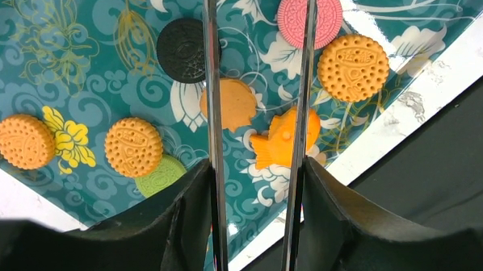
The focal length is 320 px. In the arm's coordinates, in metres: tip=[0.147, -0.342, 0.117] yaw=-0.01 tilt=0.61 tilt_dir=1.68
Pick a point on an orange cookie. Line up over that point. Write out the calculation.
Orange cookie: pixel (353, 64)
Going straight down, the gripper lands at: (268, 115)
Offset right in the image ≈ 0.060 m
Offset up in the image ≈ 0.041 m
Image right, in the arm's axes = (cos(yaw), sin(yaw)) = (cos(-0.01), sin(-0.01)) = (1.000, -0.010)
Image up, in the arm's axes = (-sin(yaw), cos(yaw)) = (0.010, 1.000)
Move = offset right · image right + offset up · image up = 0.060 · (1.000, -0.010) + 0.041 · (0.010, 1.000) = (0.060, 0.040) m
Target = tip + move = (0.147, -0.342) + (0.060, 0.040) = (0.207, -0.302) m
Length of the move = √(0.060² + 0.040²) = 0.072 m
Already lined up (within 0.02 m)? 0.072 ≥ 0.02, so no
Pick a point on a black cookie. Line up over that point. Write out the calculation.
Black cookie: pixel (180, 50)
Going straight down, the gripper lands at: (268, 115)
Offset right in the image ≈ -0.062 m
Offset up in the image ≈ 0.050 m
Image right, in the arm's axes = (cos(yaw), sin(yaw)) = (cos(-0.01), sin(-0.01)) = (1.000, -0.010)
Image up, in the arm's axes = (-sin(yaw), cos(yaw)) = (0.010, 1.000)
Move = offset right · image right + offset up · image up = -0.062 · (1.000, -0.010) + 0.050 · (0.010, 1.000) = (-0.061, 0.051) m
Target = tip + move = (0.147, -0.342) + (-0.061, 0.051) = (0.086, -0.291) m
Length of the move = √((-0.061)² + 0.051²) = 0.080 m
Already lined up (within 0.02 m)? 0.080 ≥ 0.02, so no
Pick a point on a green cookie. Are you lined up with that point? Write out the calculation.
Green cookie: pixel (170, 169)
Going straight down, the gripper lands at: (268, 115)
Offset right in the image ≈ -0.080 m
Offset up in the image ≈ -0.045 m
Image right, in the arm's axes = (cos(yaw), sin(yaw)) = (cos(-0.01), sin(-0.01)) = (1.000, -0.010)
Image up, in the arm's axes = (-sin(yaw), cos(yaw)) = (0.010, 1.000)
Move = offset right · image right + offset up · image up = -0.080 · (1.000, -0.010) + (-0.045) · (0.010, 1.000) = (-0.080, -0.044) m
Target = tip + move = (0.147, -0.342) + (-0.080, -0.044) = (0.067, -0.386) m
Length of the move = √((-0.080)² + (-0.044)²) = 0.091 m
Lined up (within 0.02 m)? 0.091 ≥ 0.02, so no
